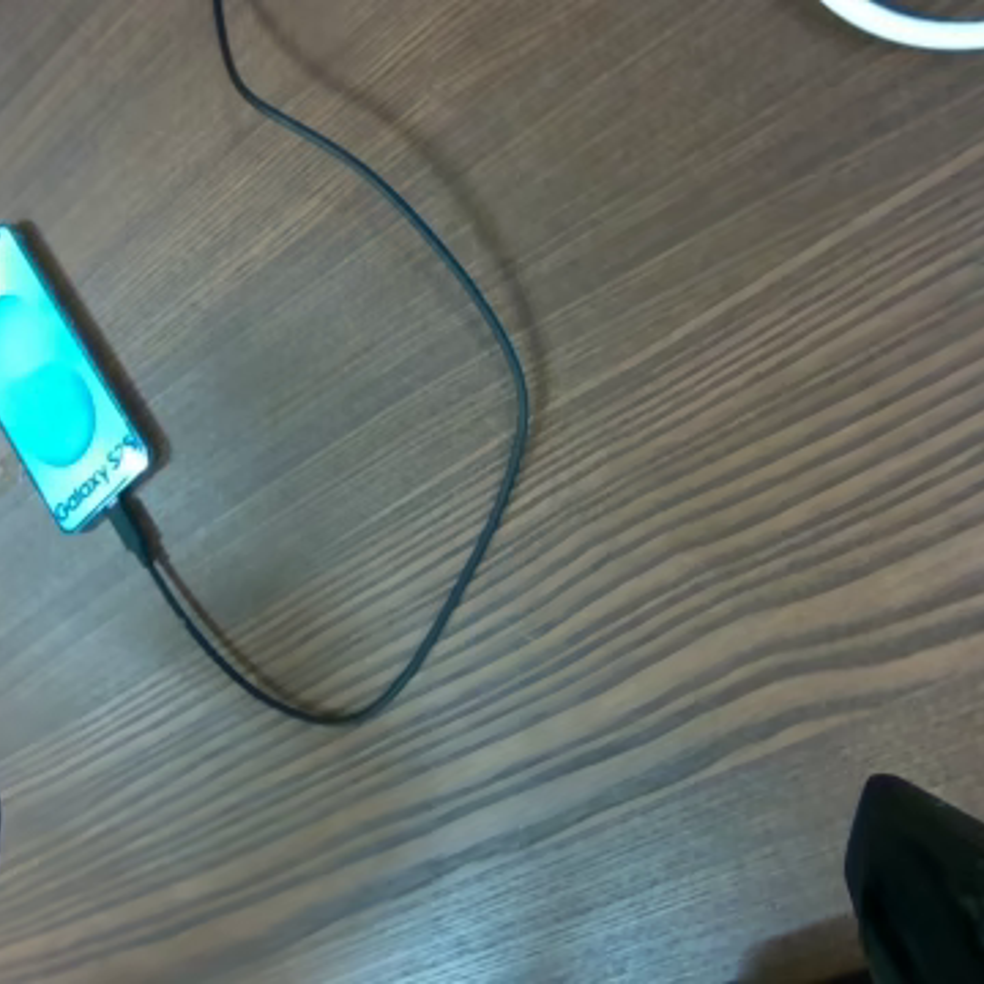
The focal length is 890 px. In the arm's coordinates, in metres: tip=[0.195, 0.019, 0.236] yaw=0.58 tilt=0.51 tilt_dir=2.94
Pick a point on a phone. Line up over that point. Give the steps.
Phone: pixel (83, 449)
Spot straight below the gripper: (679, 539)
Gap right in the picture ~ -0.275 m
Gap up in the picture ~ 0.029 m
Picture right, in the arm's axes = (cos(yaw), sin(yaw)) = (cos(0.58), sin(0.58)) = (0.836, 0.548)
Picture up, in the arm's axes = (-sin(yaw), cos(yaw)) = (-0.548, 0.836)
Move = gap right * picture right + gap up * picture up = -0.275 * (0.836, 0.548) + 0.029 * (-0.548, 0.836) = (-0.246, -0.126) m
Goal = tip + move = (0.195, 0.019) + (-0.246, -0.126) = (-0.051, -0.107) m
Distance to move = sqrt((-0.246)**2 + (-0.126)**2) = 0.276 m
Lined up before moving (within 0.02 m)? 0.276 >= 0.02, so no
